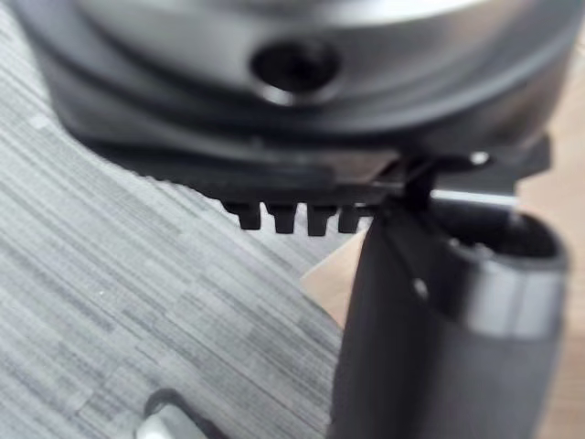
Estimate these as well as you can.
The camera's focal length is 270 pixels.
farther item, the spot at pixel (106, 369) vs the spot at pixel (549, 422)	The spot at pixel (106, 369)
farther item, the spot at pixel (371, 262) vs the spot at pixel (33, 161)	The spot at pixel (33, 161)
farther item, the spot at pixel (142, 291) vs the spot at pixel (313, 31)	The spot at pixel (142, 291)
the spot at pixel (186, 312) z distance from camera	52.7 cm
